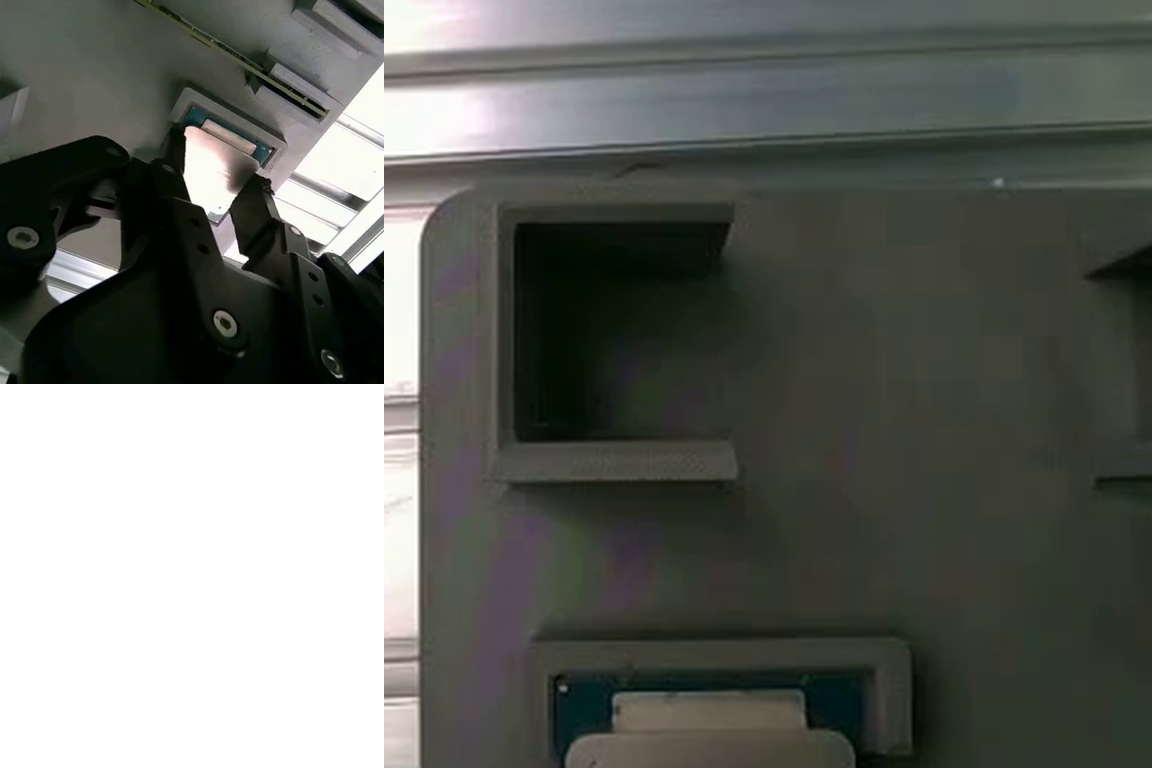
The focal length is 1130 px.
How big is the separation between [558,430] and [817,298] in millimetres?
47

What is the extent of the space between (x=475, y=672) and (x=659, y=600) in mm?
31

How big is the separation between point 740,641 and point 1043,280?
3.01 inches

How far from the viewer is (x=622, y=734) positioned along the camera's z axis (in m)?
0.156

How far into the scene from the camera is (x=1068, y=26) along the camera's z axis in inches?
7.88

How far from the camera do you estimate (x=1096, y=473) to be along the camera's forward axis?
7.29 inches

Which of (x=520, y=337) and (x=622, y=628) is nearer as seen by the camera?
(x=520, y=337)

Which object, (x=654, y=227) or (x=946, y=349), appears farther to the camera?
(x=946, y=349)

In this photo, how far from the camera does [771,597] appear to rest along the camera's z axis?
17.9 cm

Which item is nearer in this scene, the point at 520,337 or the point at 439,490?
the point at 520,337

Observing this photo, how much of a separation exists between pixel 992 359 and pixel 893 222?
28 mm

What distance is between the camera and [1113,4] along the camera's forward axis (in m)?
0.201

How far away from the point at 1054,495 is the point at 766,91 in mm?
82

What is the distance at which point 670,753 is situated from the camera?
154 millimetres

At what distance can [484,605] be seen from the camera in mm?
173

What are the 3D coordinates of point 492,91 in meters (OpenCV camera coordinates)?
(-0.046, -0.049, 0.187)

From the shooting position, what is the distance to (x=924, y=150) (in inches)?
7.70

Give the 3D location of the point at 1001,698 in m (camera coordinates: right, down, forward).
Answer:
(0.037, 0.051, 0.182)

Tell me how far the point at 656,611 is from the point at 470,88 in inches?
3.63

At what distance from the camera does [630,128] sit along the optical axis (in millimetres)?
189

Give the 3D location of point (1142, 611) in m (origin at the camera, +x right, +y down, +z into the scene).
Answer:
(0.060, 0.037, 0.186)
